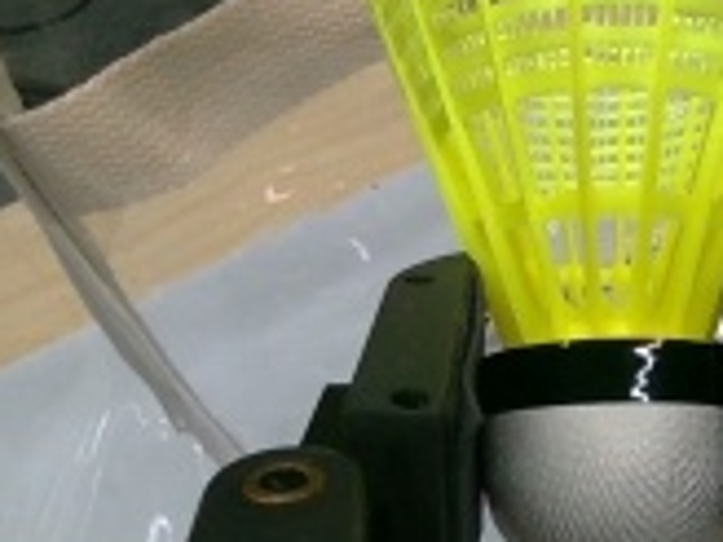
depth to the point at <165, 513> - 32.4 centimetres
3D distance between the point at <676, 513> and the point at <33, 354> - 32.8 centimetres
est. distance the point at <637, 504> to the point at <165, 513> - 26.4 centimetres
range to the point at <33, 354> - 37.7 centimetres
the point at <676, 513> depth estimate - 8.3 centimetres
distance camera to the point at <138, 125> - 18.1 centimetres
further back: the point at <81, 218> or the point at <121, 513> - the point at <121, 513>
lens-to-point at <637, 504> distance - 8.3 centimetres
